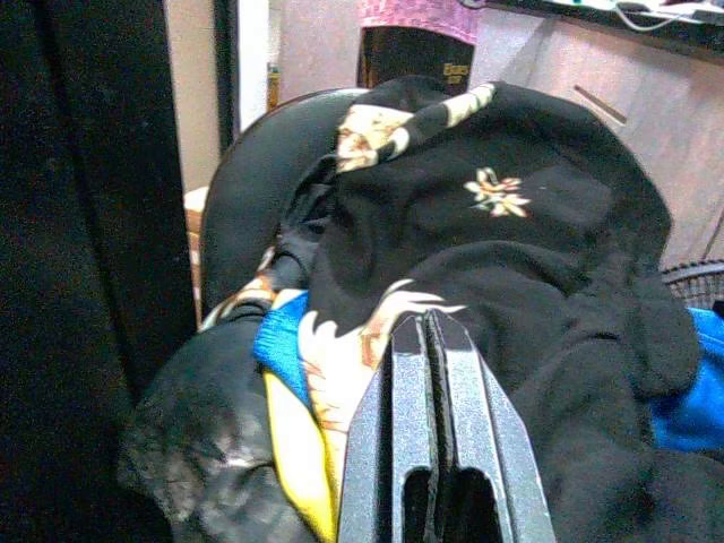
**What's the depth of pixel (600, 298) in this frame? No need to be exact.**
It's roughly 0.27 m from the lens.

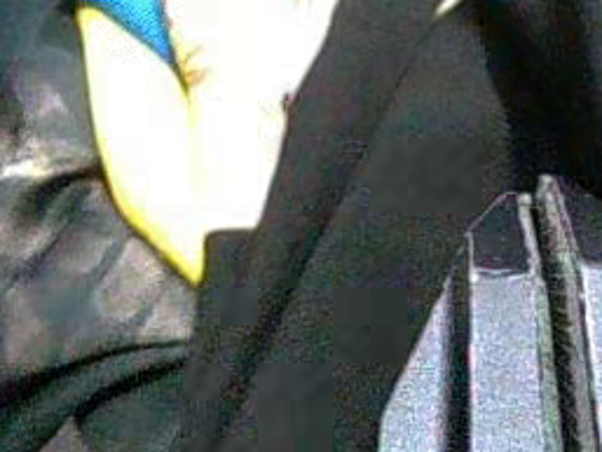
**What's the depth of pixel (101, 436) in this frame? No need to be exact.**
It's roughly 0.16 m from the lens.

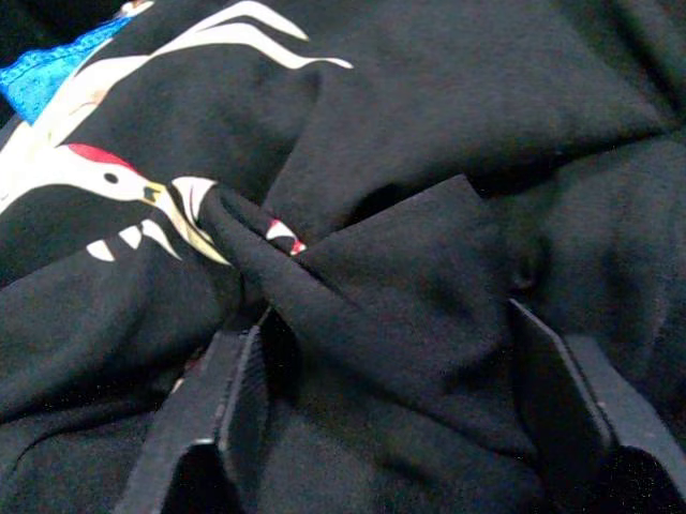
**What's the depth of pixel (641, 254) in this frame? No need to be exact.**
It's roughly 0.09 m from the lens.

